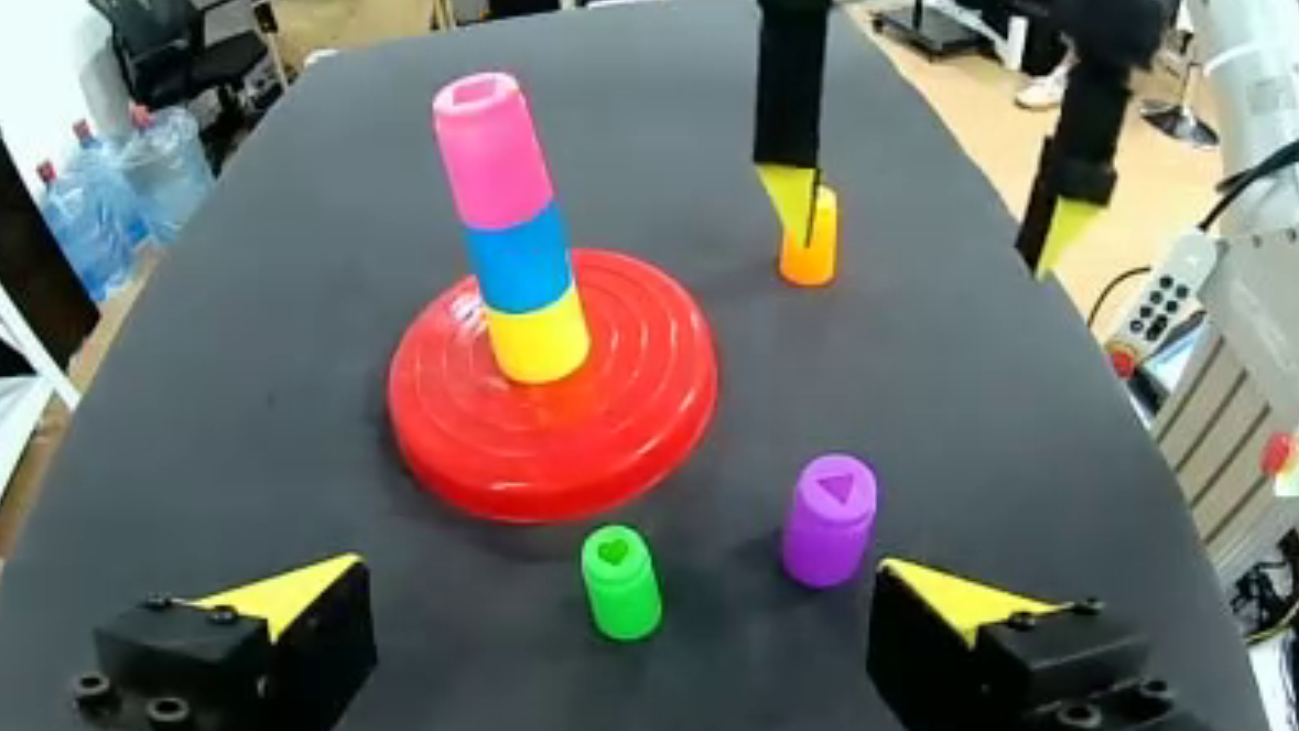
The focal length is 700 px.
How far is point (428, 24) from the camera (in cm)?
164.8
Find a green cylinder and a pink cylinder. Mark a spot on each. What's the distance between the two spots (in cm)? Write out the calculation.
Green cylinder: at (619, 557), depth: about 24.4 cm
Pink cylinder: at (477, 117), depth: about 25.1 cm
Offset across the image: about 17.1 cm
Depth offset = 25.1 - 24.4 = 0.7 cm
Distance = sqrt(offset across the image^2 + depth offset^2) = sqrt(17.1^2 + 0.7^2) = 17.1 cm
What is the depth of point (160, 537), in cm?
30.9
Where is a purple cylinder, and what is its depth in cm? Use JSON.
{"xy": [831, 517], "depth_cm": 23.6}
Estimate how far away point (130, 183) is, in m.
1.655
